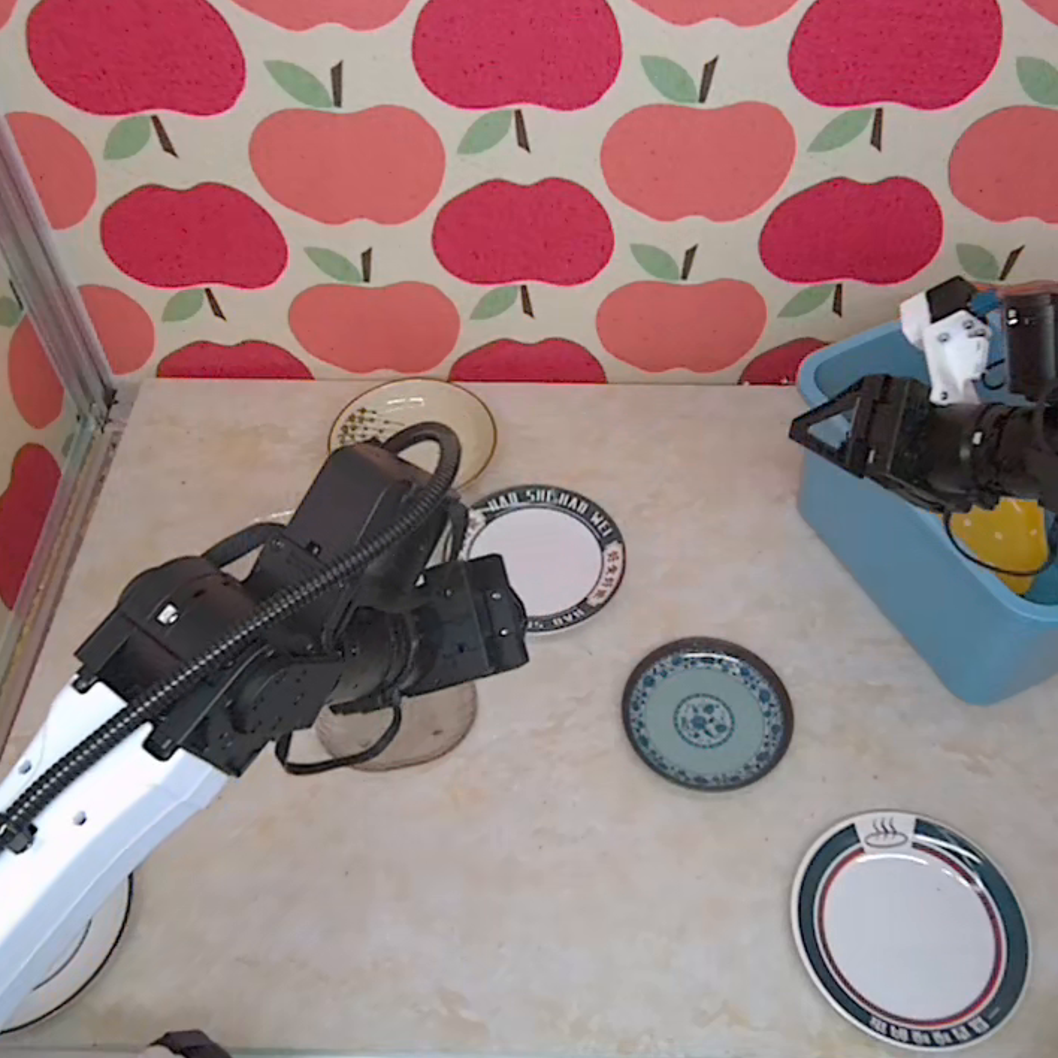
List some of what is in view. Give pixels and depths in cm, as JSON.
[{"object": "green red rim plate", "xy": [912, 930], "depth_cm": 85.9}, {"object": "blue floral small plate", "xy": [703, 715], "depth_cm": 97.6}]
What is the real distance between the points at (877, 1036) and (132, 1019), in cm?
55.3
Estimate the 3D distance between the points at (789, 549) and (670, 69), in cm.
47.2
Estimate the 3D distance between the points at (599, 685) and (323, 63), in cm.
61.6
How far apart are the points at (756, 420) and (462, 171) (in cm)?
42.5
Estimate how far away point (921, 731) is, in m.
0.970
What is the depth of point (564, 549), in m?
1.097
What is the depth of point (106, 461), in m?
1.195
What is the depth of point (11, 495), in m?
1.097
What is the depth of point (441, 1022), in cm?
82.1
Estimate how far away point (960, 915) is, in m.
0.861
